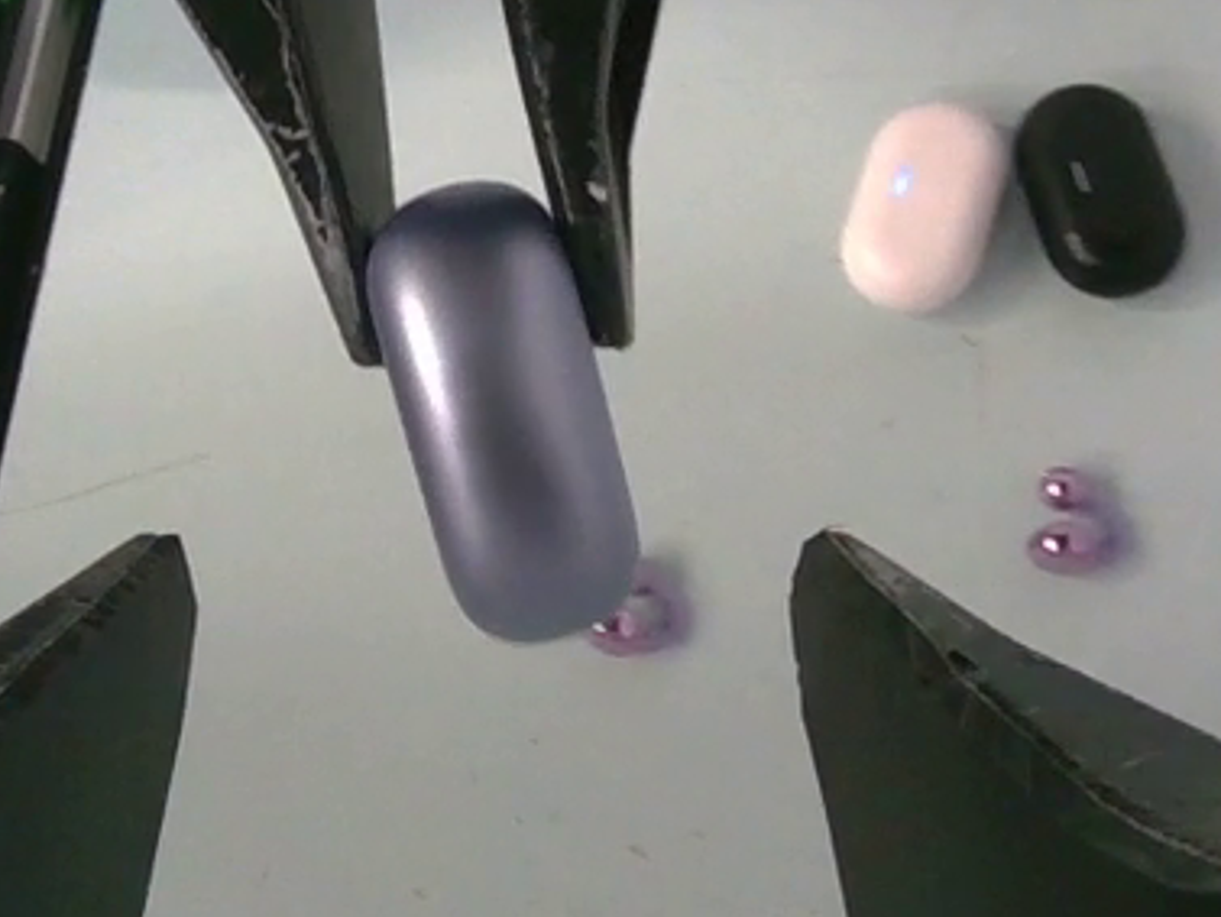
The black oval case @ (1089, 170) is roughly 3.8 cm across.
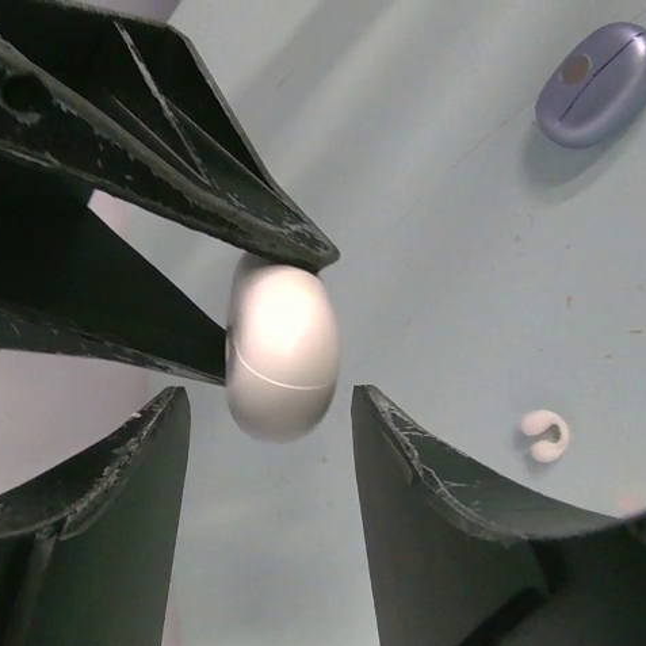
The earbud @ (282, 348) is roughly 2.6 cm across.
